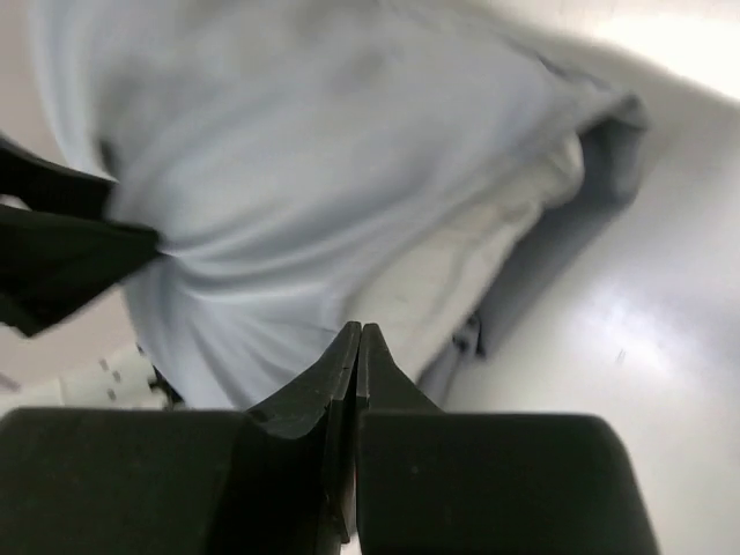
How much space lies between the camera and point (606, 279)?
223 mm

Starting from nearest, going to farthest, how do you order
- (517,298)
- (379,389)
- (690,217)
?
1. (379,389)
2. (690,217)
3. (517,298)

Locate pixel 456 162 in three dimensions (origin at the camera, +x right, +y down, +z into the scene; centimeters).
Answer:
(3.8, -5.5, 22.1)

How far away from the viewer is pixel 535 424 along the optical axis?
0.034m

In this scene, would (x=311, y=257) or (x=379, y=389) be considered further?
(x=311, y=257)

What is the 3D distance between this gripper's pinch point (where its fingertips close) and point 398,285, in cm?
8.3

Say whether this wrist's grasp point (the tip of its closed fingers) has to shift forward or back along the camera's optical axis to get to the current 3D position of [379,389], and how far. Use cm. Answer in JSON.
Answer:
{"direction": "back", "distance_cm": 5.9}

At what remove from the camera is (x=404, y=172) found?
0.747ft

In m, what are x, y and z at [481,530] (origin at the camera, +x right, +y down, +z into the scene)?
(0.007, 0.016, 0.029)

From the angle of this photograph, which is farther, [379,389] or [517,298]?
[517,298]

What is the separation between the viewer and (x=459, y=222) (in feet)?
0.742

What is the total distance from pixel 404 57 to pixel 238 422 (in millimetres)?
252

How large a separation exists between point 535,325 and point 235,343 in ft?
0.565

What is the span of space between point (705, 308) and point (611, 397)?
6.8 cm

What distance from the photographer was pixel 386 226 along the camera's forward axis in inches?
8.95

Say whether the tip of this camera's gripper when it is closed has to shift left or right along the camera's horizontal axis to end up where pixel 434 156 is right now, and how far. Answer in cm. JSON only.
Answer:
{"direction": "right", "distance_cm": 3.4}

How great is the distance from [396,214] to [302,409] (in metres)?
0.159

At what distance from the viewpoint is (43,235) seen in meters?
0.234

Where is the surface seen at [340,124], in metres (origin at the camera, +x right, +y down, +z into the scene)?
(-0.020, -0.082, 0.248)

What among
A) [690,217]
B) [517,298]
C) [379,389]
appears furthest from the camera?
[517,298]

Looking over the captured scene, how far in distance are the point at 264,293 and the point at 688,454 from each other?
0.222 metres

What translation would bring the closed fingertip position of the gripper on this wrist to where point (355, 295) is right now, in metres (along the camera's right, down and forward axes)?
(-0.005, -0.009, 0.077)

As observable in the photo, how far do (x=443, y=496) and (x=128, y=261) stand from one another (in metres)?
0.275

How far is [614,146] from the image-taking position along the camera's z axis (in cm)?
20.5

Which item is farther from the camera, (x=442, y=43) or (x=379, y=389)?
(x=442, y=43)

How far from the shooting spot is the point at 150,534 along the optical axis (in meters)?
0.029

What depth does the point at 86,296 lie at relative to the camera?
10.04 inches
